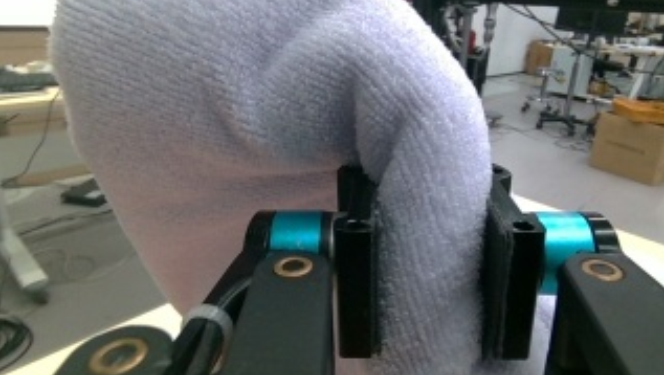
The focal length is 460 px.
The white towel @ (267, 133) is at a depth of 93 millimeters.
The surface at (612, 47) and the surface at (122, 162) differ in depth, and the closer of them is the surface at (122, 162).
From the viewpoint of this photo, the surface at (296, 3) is 107 millimeters away.
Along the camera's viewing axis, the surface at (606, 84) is 3974 millimeters out.
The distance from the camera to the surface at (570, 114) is 3714 millimeters.
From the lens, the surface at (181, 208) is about 112 millimeters away.
